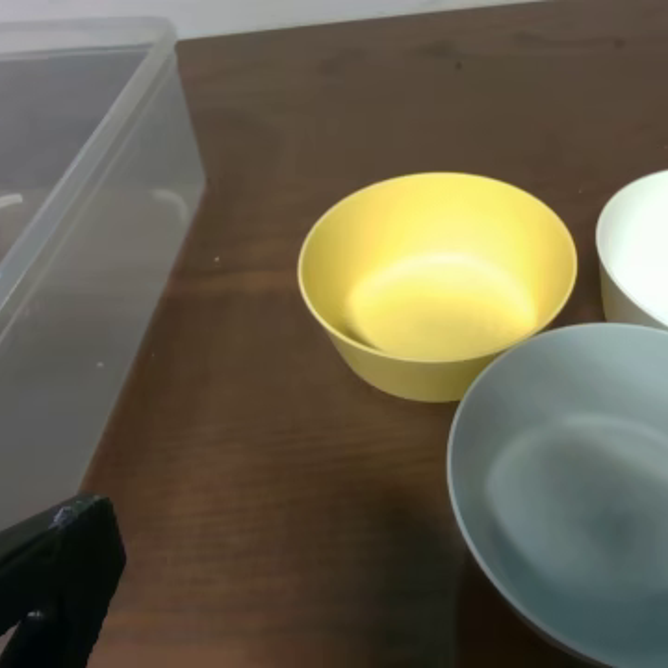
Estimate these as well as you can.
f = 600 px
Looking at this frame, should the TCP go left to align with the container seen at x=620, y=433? No
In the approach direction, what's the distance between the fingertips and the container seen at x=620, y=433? Looks like 13.4 centimetres.
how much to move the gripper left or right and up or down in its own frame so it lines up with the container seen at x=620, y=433 The gripper should go 8.9 centimetres to the right and 6.8 centimetres down.
